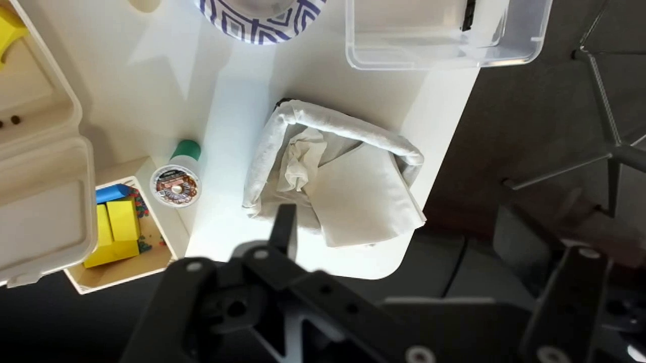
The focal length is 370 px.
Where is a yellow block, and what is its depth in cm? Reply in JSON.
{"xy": [122, 212], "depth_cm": 47.1}
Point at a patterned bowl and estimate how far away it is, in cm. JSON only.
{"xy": [261, 21], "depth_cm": 41.9}
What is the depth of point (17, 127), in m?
0.429
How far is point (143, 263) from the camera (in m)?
0.498
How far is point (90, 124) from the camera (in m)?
0.448
